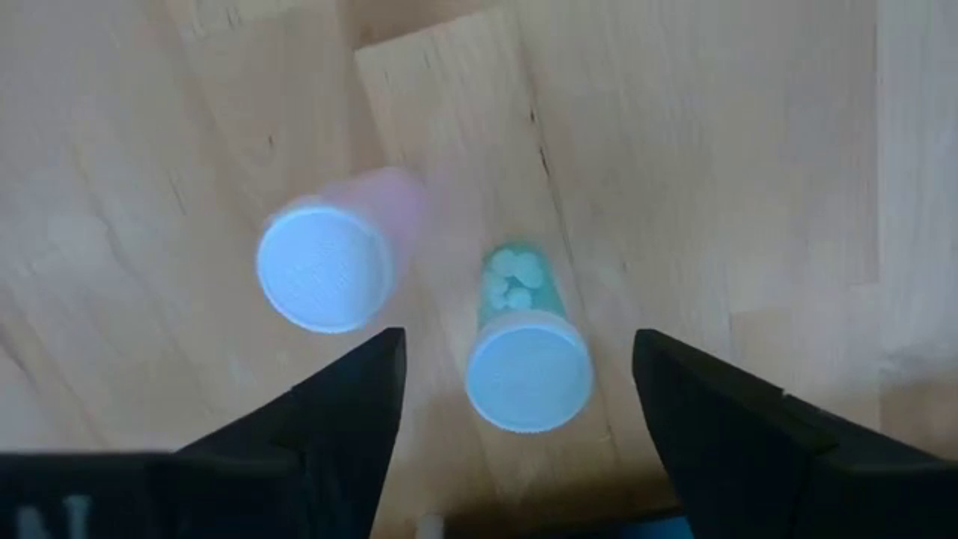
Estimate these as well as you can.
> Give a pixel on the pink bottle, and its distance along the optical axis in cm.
[333, 262], 9.2 centimeters
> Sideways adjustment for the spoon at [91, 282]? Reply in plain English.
I can't find the spoon in this picture.
